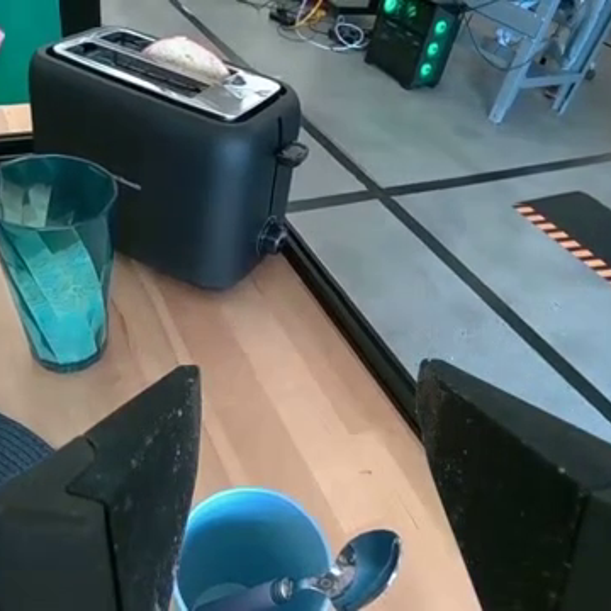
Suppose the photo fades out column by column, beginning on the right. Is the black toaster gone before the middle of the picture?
no
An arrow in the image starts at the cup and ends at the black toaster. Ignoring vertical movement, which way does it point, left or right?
right
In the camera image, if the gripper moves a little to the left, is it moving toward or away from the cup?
toward
